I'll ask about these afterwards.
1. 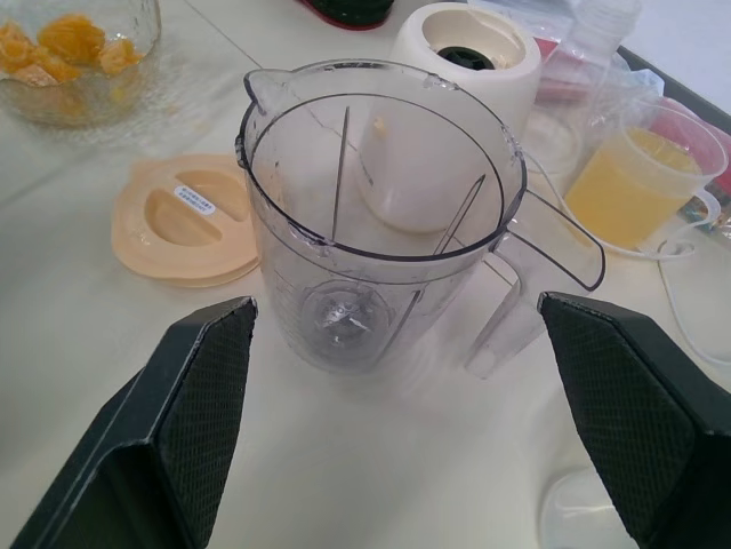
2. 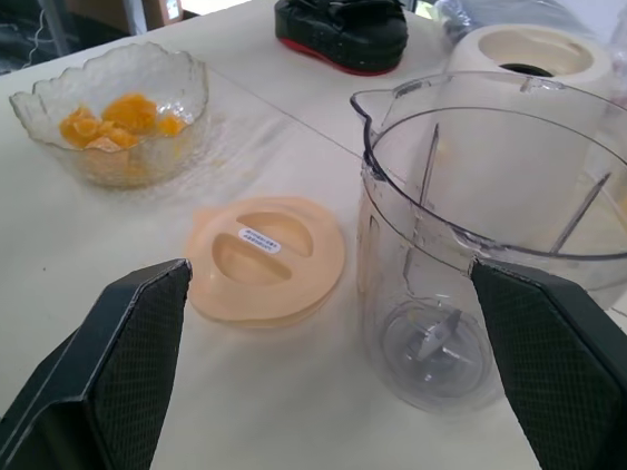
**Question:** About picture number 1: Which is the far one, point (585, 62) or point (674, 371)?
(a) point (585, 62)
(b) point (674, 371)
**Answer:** (a)

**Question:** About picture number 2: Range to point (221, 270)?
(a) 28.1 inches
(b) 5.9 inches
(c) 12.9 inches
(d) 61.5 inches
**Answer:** (c)

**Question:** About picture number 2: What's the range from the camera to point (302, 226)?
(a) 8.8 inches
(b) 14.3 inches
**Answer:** (b)

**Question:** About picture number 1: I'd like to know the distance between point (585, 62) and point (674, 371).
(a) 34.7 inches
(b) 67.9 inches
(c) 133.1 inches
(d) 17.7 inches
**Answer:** (d)

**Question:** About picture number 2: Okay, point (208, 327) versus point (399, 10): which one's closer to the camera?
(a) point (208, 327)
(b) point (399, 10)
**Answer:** (a)

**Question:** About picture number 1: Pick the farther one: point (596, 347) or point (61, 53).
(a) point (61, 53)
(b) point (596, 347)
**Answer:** (a)

